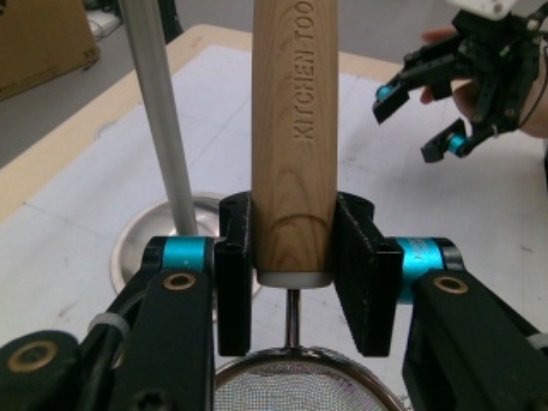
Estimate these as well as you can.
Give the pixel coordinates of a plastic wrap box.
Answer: Plastic wrap box not found
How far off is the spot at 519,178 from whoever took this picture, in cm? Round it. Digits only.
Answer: 44
